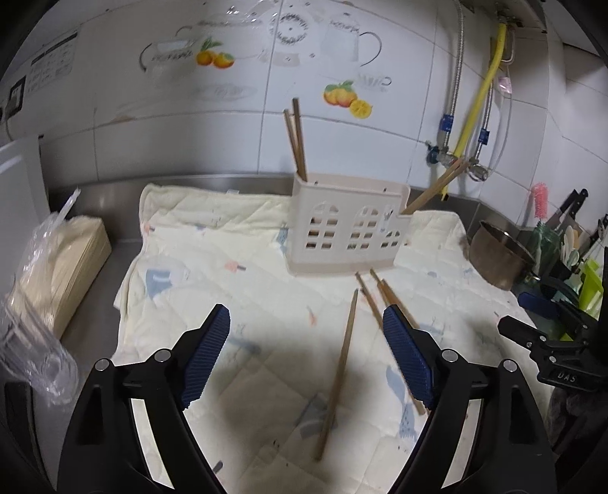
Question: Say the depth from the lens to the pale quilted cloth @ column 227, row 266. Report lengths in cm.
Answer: Around 33.9 cm.

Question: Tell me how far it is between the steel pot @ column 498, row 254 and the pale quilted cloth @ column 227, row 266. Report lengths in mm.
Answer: Around 521 mm.

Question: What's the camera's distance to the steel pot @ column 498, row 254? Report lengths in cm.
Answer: Around 36.8 cm.

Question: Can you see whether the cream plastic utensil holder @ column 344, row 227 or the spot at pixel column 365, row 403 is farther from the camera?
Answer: The cream plastic utensil holder @ column 344, row 227.

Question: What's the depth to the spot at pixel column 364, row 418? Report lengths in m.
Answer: Around 0.177 m.

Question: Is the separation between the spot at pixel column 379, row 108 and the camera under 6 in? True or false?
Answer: False.

